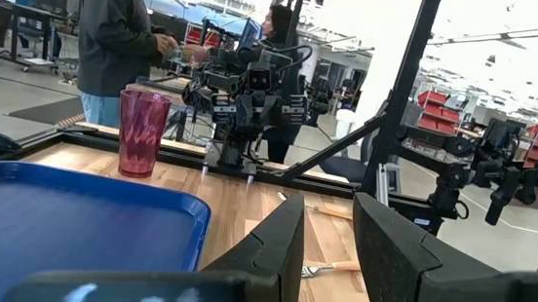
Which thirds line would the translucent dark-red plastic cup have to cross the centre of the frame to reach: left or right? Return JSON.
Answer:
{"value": "right"}
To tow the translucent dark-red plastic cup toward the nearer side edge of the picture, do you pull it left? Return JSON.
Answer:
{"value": "yes"}
